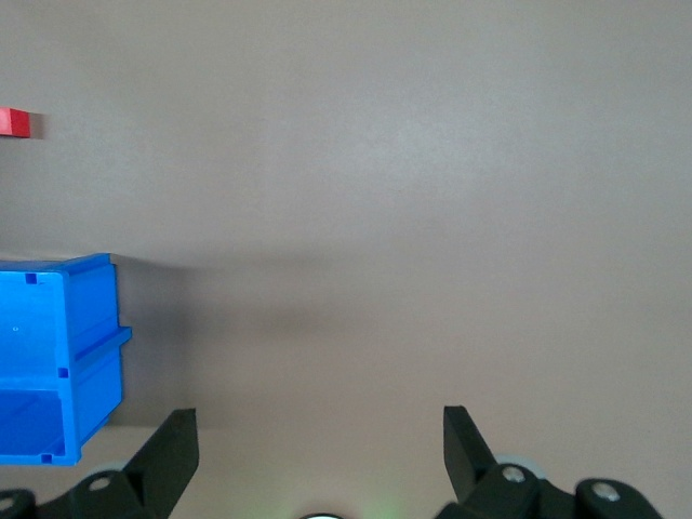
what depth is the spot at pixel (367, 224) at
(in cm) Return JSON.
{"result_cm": 62.2}
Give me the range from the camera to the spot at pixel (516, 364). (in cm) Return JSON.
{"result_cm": 65.8}
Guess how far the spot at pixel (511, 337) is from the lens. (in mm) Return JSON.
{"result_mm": 651}
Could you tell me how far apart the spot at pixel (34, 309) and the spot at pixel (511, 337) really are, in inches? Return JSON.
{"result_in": 29.0}
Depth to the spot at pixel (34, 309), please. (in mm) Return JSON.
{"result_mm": 633}
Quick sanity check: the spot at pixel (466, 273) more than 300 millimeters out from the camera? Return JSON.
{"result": true}
